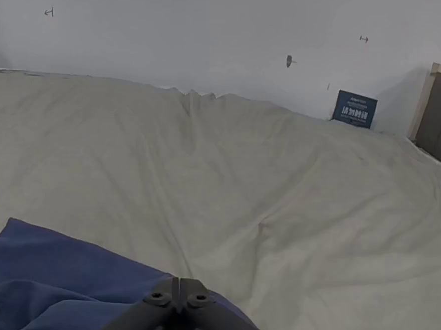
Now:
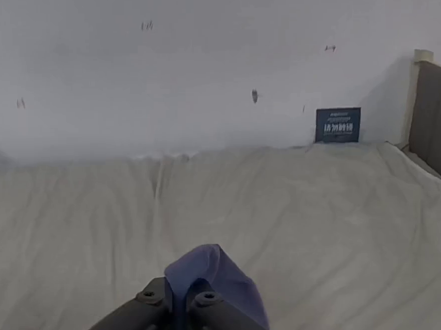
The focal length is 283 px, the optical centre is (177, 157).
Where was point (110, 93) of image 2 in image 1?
[151, 20]
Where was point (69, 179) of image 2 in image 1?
[86, 86]
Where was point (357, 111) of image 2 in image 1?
[374, 102]
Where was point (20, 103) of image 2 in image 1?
[49, 10]
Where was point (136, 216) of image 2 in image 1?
[169, 120]
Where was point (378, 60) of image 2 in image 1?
[401, 62]
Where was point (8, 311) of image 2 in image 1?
[1, 171]
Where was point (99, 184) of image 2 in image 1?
[122, 94]
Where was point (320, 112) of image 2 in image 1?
[342, 94]
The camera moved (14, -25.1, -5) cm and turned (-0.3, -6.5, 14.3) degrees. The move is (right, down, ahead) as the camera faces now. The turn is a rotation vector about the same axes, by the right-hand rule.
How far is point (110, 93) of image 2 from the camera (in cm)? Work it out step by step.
Match in image 1: (151, 20)
Lens distortion: too large to triangulate
Depth by eye ~ 104.3 cm
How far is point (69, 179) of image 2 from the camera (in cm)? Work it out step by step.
Match in image 1: (86, 86)
Lens distortion: too large to triangulate
Depth by eye ~ 96.7 cm
